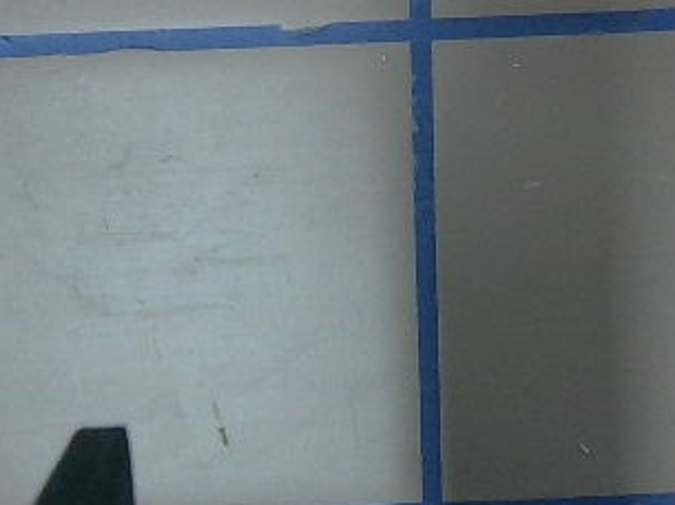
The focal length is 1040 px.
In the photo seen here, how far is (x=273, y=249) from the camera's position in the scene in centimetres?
49.0

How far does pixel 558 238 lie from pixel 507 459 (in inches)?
4.51

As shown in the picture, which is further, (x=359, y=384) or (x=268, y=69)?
(x=359, y=384)

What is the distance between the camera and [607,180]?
477 millimetres

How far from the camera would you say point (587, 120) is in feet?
1.54

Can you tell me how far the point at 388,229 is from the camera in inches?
19.13

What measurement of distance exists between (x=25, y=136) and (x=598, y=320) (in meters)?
0.28

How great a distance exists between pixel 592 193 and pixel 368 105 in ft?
0.37

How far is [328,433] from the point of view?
1.684ft

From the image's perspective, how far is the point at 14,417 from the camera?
515 mm

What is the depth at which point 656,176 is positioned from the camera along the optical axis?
18.75 inches

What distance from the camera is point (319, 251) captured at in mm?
490

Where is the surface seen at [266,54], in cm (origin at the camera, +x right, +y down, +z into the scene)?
(-3.2, -9.0, 46.6)

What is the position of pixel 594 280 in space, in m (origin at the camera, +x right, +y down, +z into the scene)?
(0.122, 0.013, 0.490)

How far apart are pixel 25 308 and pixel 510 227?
23.3cm

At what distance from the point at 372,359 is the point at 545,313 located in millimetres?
86

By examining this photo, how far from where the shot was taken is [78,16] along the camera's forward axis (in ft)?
1.52

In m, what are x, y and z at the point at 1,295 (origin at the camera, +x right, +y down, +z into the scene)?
(-0.160, 0.020, 0.499)

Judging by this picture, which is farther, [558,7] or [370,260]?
[370,260]

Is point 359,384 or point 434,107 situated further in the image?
point 359,384

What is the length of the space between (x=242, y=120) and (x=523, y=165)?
0.13 meters
